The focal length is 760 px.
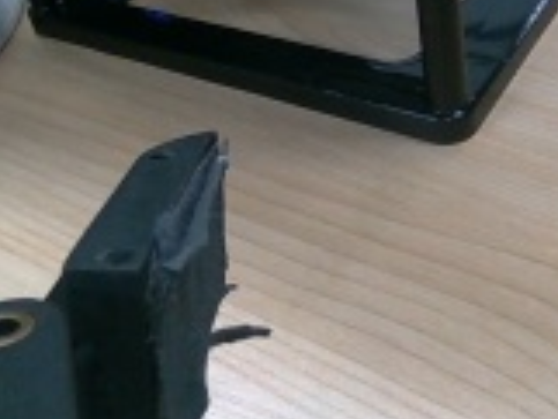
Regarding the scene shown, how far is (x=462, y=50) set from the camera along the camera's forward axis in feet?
0.904

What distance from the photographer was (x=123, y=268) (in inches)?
2.89

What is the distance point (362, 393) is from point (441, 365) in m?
0.026

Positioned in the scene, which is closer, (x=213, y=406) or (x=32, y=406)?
(x=32, y=406)

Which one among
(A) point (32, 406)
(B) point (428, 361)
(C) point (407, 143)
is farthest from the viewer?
(C) point (407, 143)

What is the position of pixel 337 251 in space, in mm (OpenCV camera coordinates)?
(22, 15, 272)

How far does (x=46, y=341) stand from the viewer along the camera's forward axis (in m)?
0.069

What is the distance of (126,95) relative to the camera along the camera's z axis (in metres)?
0.368

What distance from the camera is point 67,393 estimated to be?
6.3 centimetres

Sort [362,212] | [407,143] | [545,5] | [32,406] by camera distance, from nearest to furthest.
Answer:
[32,406]
[362,212]
[407,143]
[545,5]

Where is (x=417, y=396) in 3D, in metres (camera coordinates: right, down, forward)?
(0.042, 0.055, 0.227)

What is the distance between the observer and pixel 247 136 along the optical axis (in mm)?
327

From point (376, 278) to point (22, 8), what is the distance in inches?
11.80

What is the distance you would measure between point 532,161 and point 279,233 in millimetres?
100

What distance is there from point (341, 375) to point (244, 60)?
0.551 feet

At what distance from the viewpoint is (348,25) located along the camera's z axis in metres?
0.370

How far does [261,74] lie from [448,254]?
130 mm

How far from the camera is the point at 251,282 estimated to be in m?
0.271

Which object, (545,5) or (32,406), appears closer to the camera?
(32,406)

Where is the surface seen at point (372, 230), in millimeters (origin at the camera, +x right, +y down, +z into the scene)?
(35, 7, 275)

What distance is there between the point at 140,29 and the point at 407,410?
0.816 ft

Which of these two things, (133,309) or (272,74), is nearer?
(133,309)

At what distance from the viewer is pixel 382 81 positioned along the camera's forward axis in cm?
31.5
